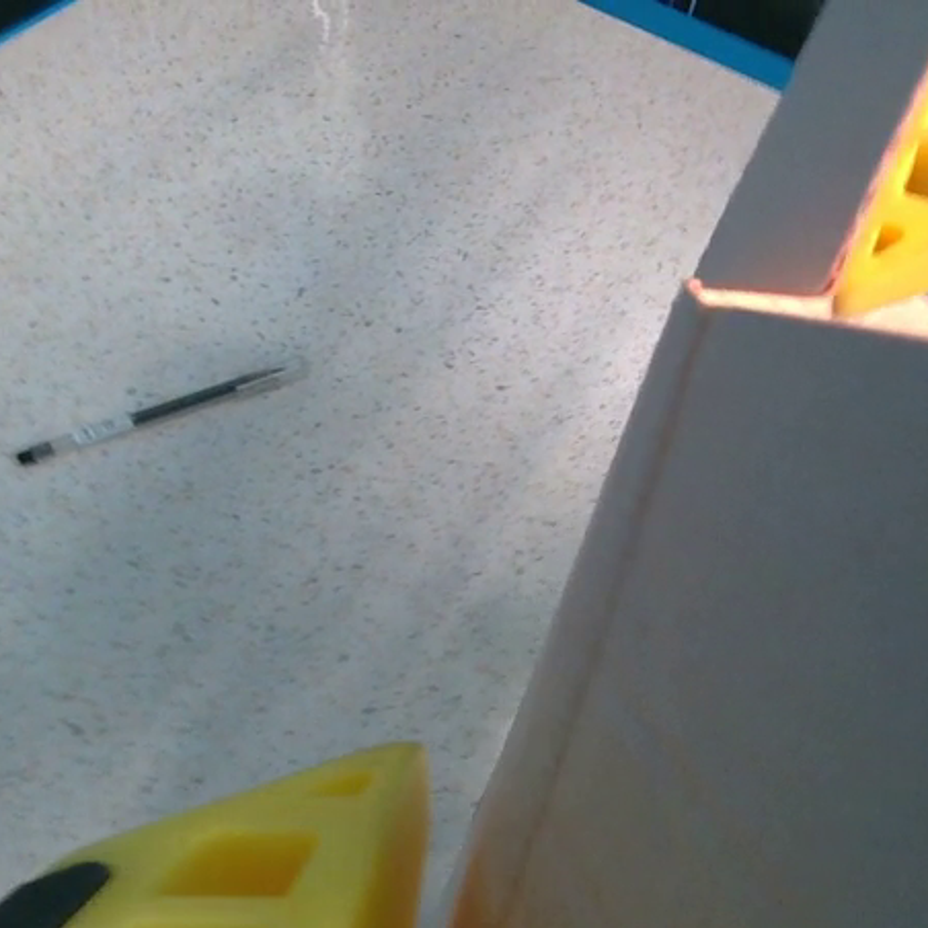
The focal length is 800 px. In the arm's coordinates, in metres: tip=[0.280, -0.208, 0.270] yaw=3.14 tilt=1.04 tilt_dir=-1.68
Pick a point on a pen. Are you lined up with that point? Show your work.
Pen: at (257, 380)
Where the gripper would land if lowered straight down: (420, 925)
Error right in the picture ≈ -0.104 m
Error up in the picture ≈ 0.249 m
Picture right, in the arm's axes = (cos(yaw), sin(yaw)) = (cos(3.14), sin(3.14)) = (-1.000, 0.002)
Picture up, in the arm's axes = (-sin(yaw), cos(yaw)) = (-0.002, -1.000)
Move = error right × picture right + error up × picture up = -0.104 × (-1.000, 0.002) + 0.249 × (-0.002, -1.000) = (0.104, -0.249) m
New position = tip + move = (0.280, -0.208) + (0.104, -0.249) = (0.384, -0.457) m
Distance to move = √(0.104² + (-0.249)²) = 0.270 m
Lined up (within 0.02 m)? 0.270 ≥ 0.02, so no
